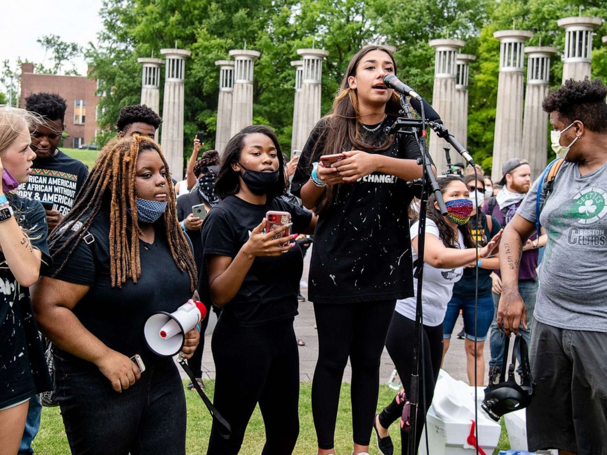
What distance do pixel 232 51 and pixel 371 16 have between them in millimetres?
13006

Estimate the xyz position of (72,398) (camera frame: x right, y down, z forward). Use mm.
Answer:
(-1013, 747, 3336)

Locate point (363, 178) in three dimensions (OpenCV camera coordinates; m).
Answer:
(0.33, -0.27, 4.24)

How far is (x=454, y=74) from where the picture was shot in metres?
29.9

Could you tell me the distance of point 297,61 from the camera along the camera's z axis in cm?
3438

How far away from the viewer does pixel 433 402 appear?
5315mm

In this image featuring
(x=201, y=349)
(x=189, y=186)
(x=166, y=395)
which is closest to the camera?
(x=166, y=395)

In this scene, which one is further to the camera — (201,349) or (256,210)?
(201,349)

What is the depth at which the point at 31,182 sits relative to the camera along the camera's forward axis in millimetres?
4907

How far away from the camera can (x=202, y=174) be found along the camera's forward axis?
7.95 meters

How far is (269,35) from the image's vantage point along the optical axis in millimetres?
45559

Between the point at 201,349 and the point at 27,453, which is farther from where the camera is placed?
the point at 201,349

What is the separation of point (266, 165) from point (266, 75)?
40.6m

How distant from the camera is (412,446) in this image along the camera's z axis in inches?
141

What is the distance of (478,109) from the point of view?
141ft

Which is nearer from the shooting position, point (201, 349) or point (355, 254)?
point (355, 254)

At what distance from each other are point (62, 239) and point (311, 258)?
4.80ft

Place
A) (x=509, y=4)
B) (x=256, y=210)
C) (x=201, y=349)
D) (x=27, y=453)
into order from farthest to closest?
(x=509, y=4), (x=201, y=349), (x=27, y=453), (x=256, y=210)

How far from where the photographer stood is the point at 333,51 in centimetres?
4455

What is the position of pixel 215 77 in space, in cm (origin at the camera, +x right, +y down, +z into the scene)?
(-503, -857, 4362)

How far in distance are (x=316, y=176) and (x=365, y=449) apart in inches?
62.0

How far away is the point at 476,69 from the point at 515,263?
1583 inches

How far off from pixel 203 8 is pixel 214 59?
4.38 metres
